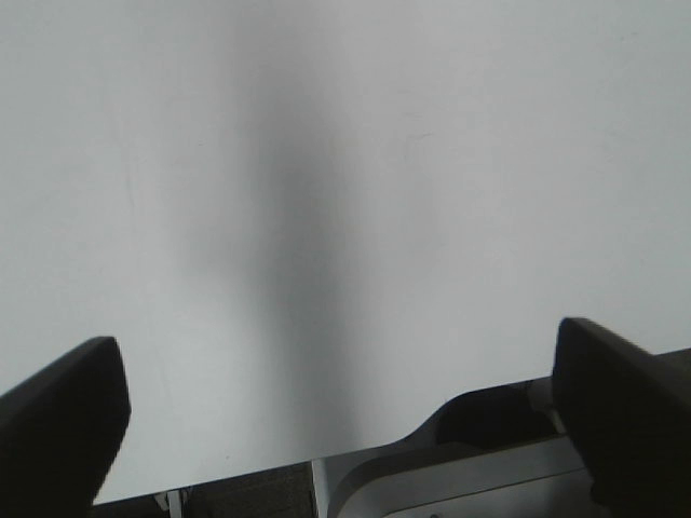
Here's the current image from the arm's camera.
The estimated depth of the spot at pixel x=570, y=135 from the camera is 379 mm.
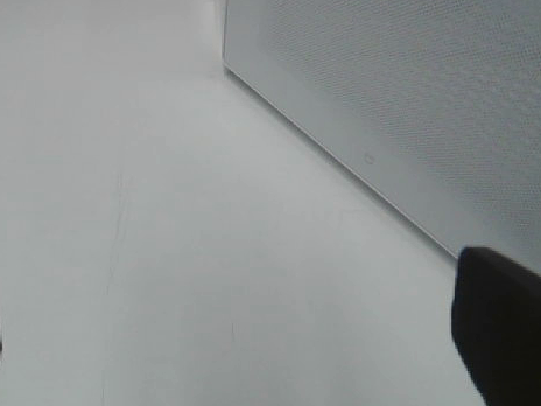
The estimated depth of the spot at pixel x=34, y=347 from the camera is 365 mm.
